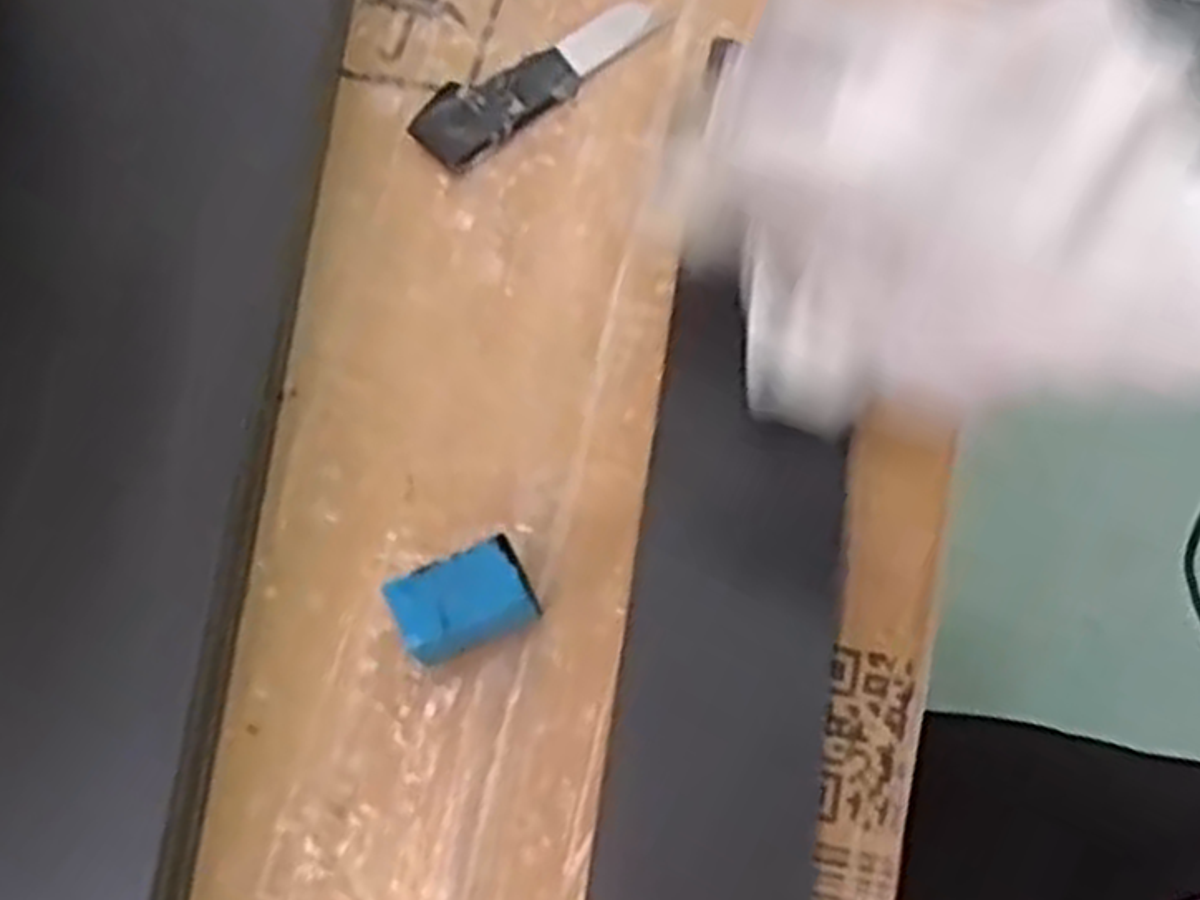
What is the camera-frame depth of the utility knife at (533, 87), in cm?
47.2
